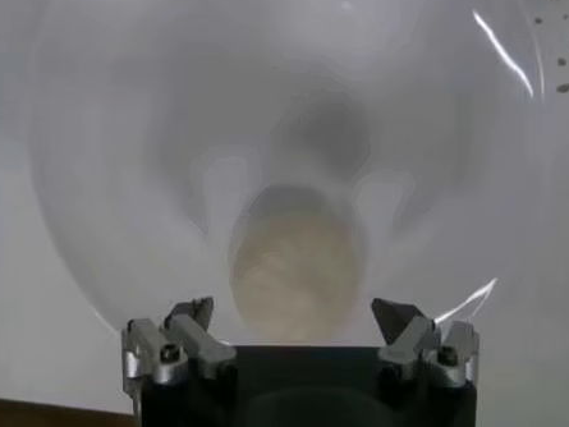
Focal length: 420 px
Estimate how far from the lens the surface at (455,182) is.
about 288 mm
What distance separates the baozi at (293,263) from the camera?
about 279 mm
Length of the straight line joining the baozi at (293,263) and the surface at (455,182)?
about 124 mm
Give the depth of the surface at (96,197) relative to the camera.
about 259 mm
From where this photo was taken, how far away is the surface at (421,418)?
about 132 mm
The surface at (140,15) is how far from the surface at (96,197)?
about 113 mm
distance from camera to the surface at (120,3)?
about 240 mm
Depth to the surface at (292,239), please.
about 278 mm
